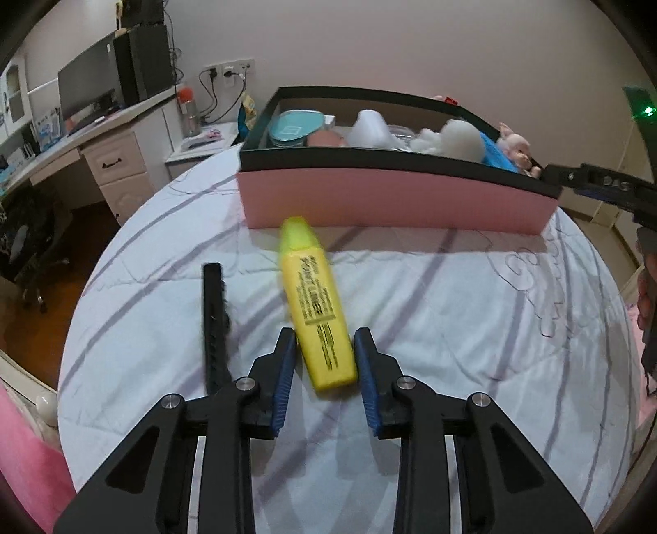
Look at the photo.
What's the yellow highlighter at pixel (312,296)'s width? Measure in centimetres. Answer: 2.4 cm
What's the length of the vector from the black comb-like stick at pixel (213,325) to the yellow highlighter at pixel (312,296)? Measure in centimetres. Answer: 4.7 cm
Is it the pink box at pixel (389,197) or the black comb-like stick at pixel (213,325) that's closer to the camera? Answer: the black comb-like stick
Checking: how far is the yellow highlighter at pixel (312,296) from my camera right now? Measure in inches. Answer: 4.5 in
